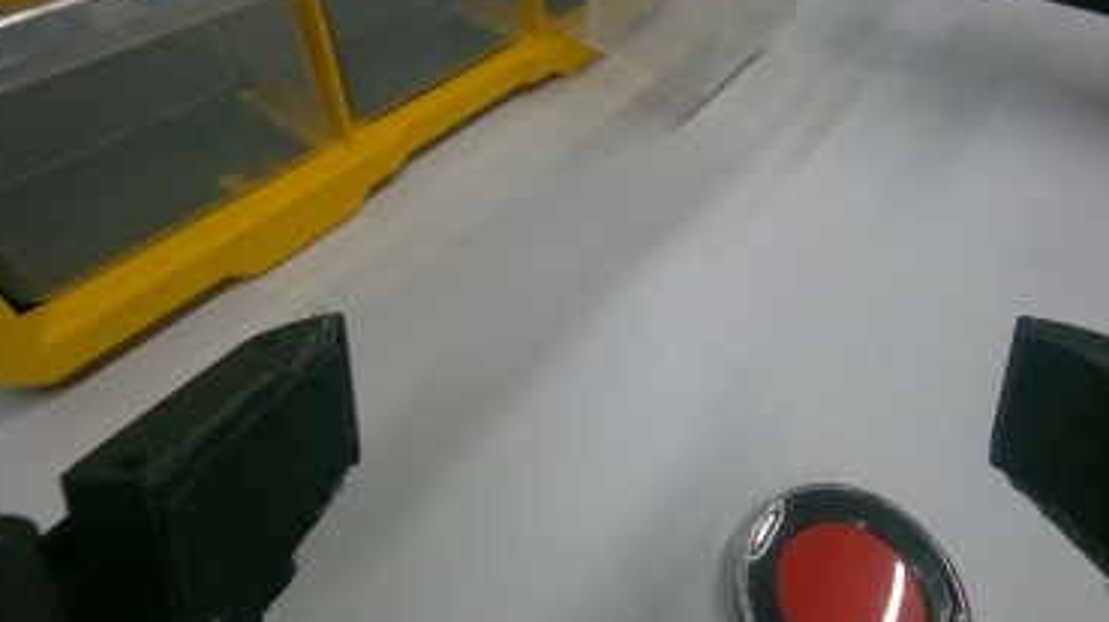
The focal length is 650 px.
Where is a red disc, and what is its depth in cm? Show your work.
Pixel: (849, 590)
Opposite edges: (776, 588), (918, 588)
Apparent size = 918 - 776 = 142 px
Actual size ~ 4.0 cm
Distance = focal length * actual size / apparent size = 650 * 4.0 / 142 = 18.3 cm
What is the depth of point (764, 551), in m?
0.182
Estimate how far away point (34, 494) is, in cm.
18.6
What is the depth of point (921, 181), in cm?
31.9
